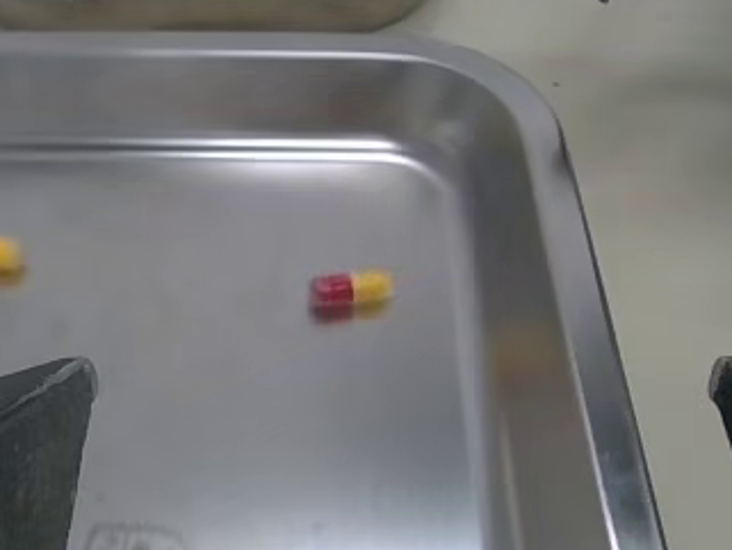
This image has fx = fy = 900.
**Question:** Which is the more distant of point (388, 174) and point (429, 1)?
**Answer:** point (429, 1)

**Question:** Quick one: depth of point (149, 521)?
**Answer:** 19.1 cm

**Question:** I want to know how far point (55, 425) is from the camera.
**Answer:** 8.7 cm

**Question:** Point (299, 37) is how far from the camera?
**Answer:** 26.9 cm

